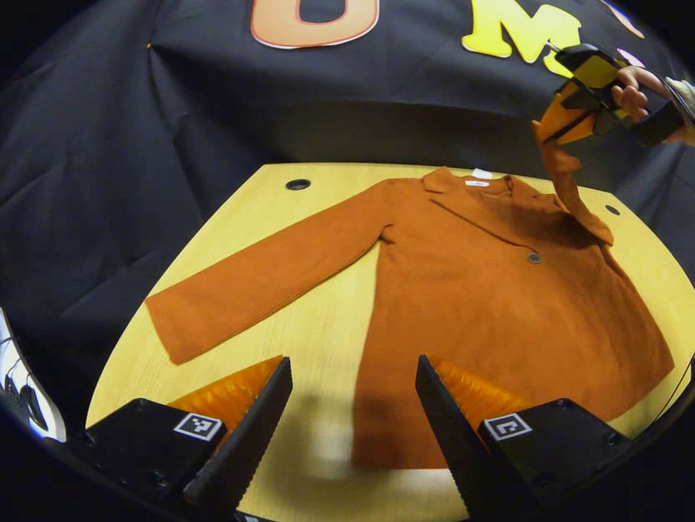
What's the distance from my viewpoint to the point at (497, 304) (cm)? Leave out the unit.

26.2

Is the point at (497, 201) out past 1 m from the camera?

no

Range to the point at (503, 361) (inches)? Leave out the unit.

8.0

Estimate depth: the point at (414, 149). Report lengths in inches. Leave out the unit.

21.0

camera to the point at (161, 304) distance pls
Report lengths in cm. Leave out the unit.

27.1

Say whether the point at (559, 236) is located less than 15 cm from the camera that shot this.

no

